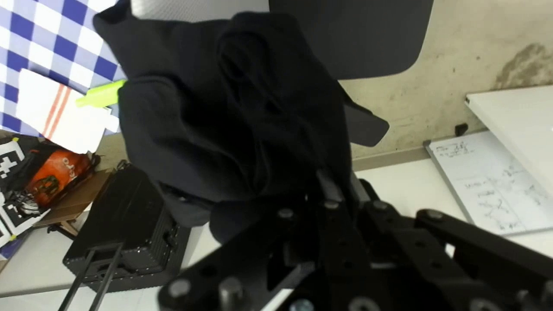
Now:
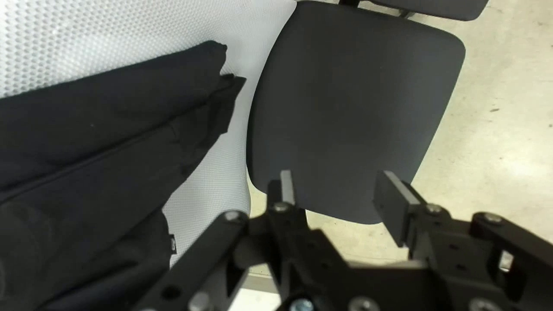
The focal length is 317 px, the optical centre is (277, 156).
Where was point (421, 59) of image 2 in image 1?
out of view
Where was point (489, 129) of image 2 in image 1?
out of view
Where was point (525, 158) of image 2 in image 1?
out of view
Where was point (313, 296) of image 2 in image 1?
on the gripper
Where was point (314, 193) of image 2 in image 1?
[341, 62]
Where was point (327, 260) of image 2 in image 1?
on the gripper
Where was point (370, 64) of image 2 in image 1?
out of view
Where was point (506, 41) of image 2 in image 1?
out of view
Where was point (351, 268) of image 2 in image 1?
on the gripper
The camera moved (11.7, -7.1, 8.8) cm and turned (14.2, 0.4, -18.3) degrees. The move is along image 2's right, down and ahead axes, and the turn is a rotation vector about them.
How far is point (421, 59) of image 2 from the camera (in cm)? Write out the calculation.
Same point in image 1: out of view, so can't triangulate
Estimated depth ≈ 68.9 cm
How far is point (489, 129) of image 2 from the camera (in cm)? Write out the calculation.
Same point in image 1: out of view, so can't triangulate
Estimated depth ≈ 125.9 cm
